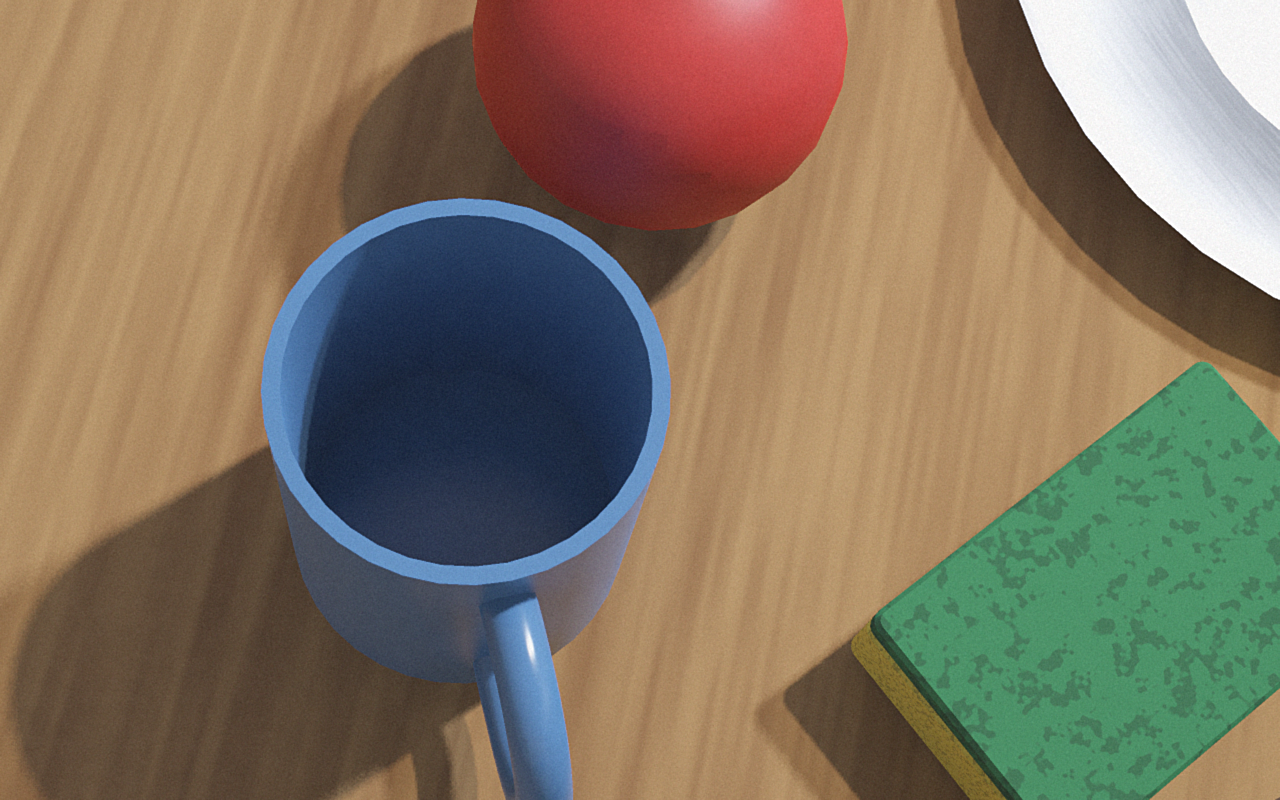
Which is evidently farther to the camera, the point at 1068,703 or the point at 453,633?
the point at 1068,703

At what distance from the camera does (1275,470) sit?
1.351ft

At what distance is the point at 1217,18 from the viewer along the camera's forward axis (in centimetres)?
46.9

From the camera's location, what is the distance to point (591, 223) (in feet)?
1.453

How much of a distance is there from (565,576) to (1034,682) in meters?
0.103

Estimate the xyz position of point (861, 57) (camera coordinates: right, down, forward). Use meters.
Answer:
(0.049, -0.076, 0.462)

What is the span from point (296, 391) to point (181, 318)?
7.3cm

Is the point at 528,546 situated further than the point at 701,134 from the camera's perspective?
Yes

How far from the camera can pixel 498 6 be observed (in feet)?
1.308

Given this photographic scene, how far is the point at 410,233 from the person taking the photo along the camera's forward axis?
353 mm

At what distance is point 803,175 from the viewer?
45.1 centimetres

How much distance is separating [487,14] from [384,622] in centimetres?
12.0

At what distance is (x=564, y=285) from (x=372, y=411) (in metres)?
0.071

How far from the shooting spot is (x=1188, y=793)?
0.416m

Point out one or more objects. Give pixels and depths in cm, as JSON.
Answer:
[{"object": "mug", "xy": [467, 451], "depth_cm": 42.0}]

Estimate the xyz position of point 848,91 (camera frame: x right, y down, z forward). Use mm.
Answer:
(46, -68, 459)

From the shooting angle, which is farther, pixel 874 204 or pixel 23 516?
pixel 874 204

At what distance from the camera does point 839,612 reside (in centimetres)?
42.1
